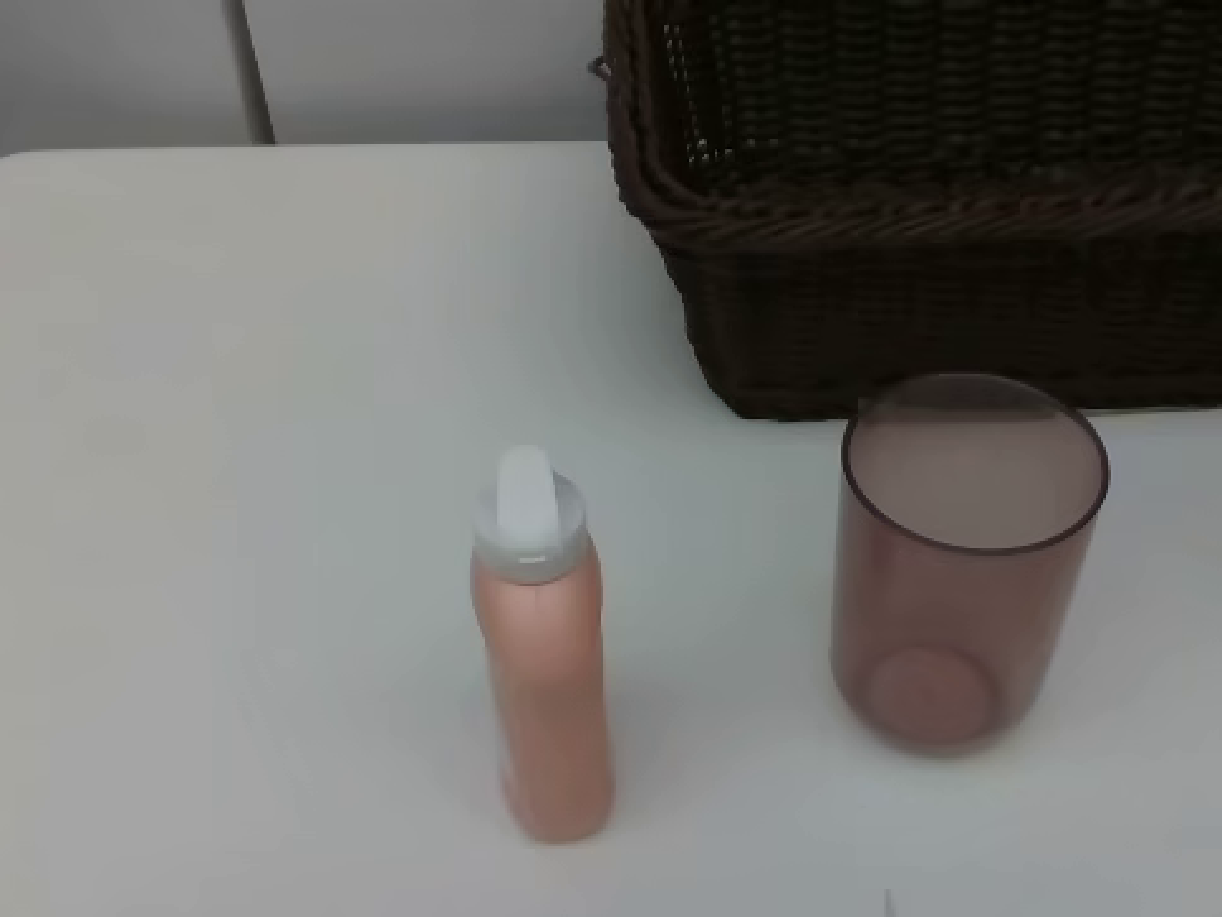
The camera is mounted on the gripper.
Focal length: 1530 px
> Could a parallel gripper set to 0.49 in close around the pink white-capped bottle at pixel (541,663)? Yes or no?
No.
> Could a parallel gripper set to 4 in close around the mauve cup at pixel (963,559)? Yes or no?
Yes.
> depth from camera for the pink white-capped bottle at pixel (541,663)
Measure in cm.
Roughly 38.2 cm.
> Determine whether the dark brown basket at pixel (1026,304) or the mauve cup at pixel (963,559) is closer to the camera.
The mauve cup.
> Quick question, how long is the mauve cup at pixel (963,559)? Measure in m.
Roughly 0.110 m.
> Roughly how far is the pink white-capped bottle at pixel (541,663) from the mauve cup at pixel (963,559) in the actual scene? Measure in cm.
Roughly 10.8 cm.
